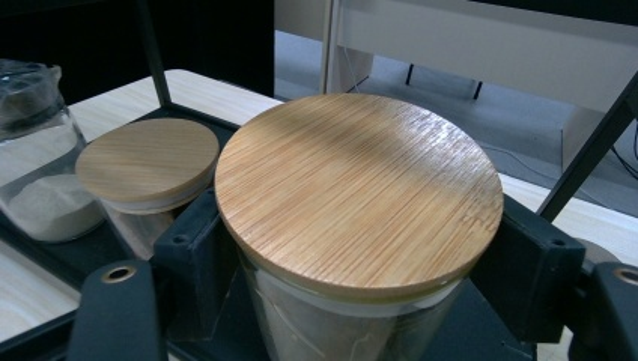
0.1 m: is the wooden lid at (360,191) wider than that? nope
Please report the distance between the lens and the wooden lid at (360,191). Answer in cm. 6.6 cm
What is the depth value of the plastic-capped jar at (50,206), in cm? 20.6 cm
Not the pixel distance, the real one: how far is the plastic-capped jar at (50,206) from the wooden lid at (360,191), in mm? 227 mm
